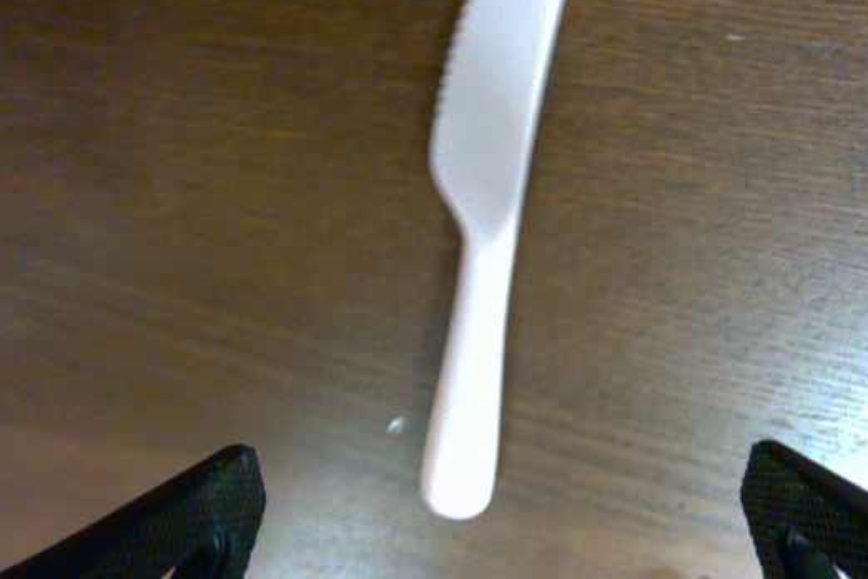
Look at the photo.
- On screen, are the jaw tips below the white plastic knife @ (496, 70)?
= yes
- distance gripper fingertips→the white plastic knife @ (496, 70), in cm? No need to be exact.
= 8
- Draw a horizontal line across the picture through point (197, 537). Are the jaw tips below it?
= no
